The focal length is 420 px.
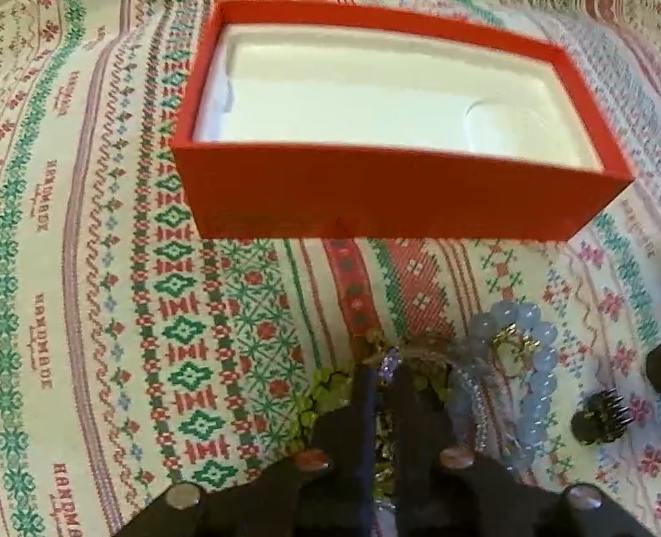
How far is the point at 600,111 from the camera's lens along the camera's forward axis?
0.506 feet

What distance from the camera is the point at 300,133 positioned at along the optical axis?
14.9cm

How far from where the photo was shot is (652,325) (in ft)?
0.548

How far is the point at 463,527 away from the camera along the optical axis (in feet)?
0.202

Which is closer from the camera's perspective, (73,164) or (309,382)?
(309,382)

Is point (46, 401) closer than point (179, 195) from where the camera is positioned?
Yes

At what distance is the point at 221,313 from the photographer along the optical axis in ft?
0.493

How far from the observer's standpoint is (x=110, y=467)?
126mm

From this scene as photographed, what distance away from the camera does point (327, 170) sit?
5.14 inches

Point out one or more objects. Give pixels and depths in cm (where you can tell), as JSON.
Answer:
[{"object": "pale blue bead bracelet", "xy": [539, 363]}, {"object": "red box", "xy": [387, 193], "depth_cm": 14.3}]

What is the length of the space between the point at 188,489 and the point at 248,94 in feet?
0.464

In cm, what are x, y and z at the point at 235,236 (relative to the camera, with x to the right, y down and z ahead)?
(-3.8, -1.3, 16.5)

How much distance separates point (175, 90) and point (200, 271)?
0.355 ft

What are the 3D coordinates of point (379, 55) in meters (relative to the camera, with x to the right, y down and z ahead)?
(0.020, -0.098, 0.173)

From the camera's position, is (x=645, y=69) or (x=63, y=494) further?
(x=645, y=69)

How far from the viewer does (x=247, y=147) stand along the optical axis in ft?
0.387

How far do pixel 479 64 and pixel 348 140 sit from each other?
8.8 cm

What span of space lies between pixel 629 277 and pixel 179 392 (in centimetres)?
21.7
